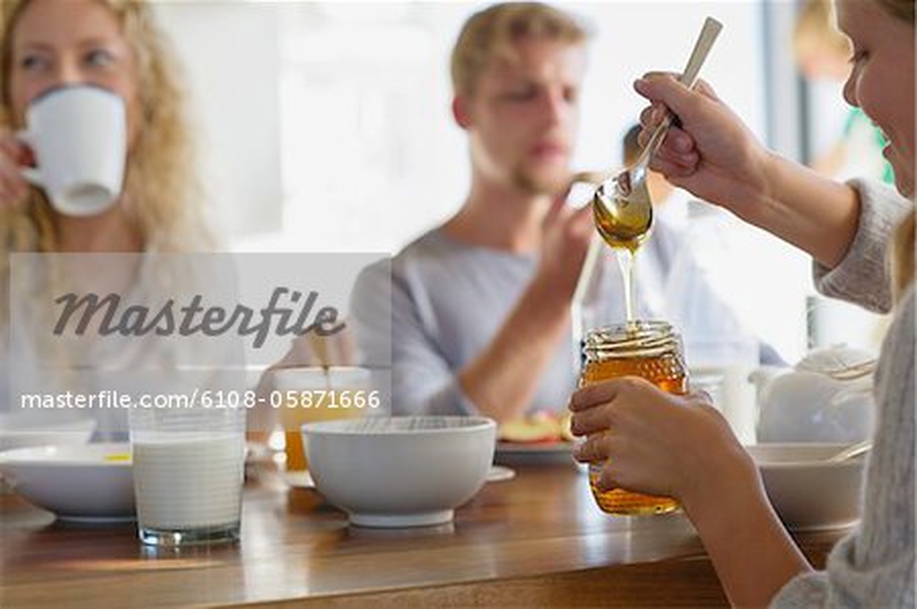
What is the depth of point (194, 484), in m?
1.511
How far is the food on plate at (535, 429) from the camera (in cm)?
199.2
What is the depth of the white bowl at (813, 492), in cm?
149.9
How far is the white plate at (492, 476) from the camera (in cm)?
175.3
